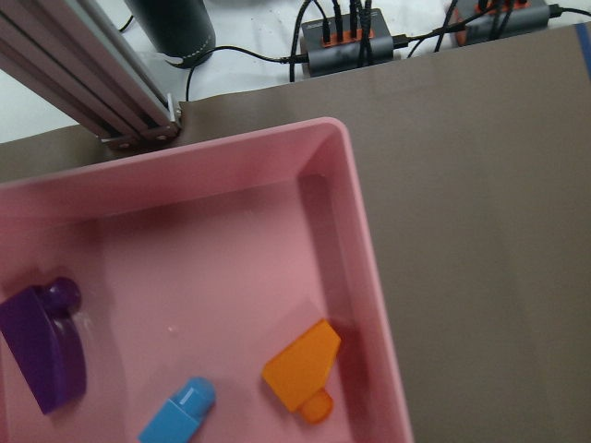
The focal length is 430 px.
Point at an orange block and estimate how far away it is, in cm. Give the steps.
Location: (296, 374)
Endpoints: (281, 402), (334, 359)
Size in pixels = √((334 − 281)² + (402 − 359)²) = 68 px
Actual size ≈ 5.0 cm
Distance = focal length × actual size ÷ size in pixels = 430 × 5.0 ÷ 68 = 31.6 cm
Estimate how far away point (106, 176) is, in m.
0.295
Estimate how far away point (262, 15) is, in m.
0.524
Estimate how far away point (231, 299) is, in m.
0.362
